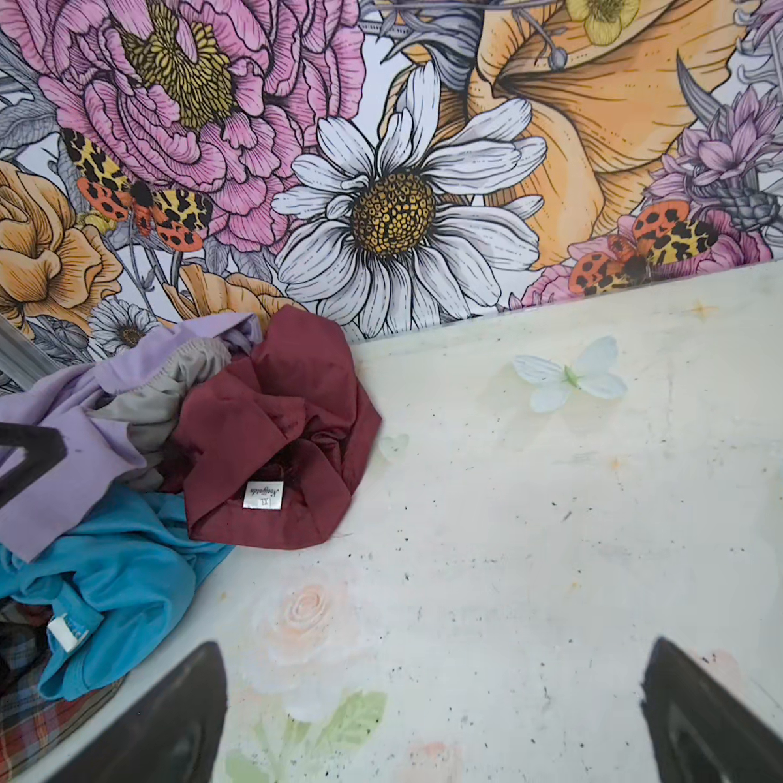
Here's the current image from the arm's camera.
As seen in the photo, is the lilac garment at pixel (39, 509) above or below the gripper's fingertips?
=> Above.
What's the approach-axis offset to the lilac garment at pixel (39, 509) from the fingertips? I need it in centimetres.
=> About 21.9cm.
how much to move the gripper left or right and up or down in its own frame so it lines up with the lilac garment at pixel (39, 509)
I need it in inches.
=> 12.2in to the left; 5.2in down.
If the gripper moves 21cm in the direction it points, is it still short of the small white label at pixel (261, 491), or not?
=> Yes.
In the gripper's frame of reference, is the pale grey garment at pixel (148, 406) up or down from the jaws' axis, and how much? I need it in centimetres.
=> 9.4cm down.
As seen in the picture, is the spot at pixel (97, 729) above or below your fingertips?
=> Below.
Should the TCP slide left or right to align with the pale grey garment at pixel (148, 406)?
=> Left.
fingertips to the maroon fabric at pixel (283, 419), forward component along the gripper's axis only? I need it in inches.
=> About 11.3in.
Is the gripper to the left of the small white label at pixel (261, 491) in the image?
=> No.
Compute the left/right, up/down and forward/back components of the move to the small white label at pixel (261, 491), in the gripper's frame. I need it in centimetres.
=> 15.4cm to the left; 15.1cm down; 26.8cm forward.
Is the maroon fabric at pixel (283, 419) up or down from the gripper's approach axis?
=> Down.
